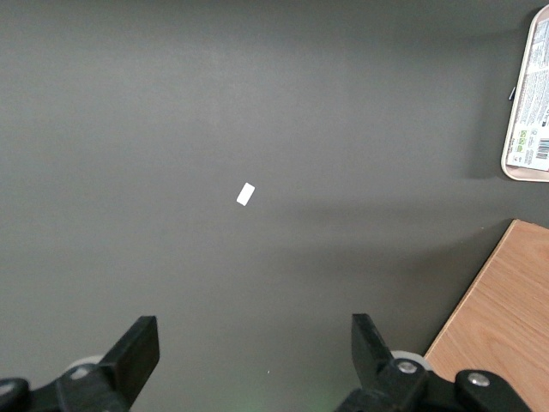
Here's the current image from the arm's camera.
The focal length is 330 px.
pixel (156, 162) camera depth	55.1 centimeters
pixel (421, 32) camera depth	49.7 centimeters
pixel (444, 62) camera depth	50.8 centimeters
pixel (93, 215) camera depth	57.3 centimeters
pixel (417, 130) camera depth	53.6 centimeters
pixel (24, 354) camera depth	64.8 centimeters
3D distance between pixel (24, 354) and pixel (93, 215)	33.3 centimeters
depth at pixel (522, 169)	53.2 centimeters
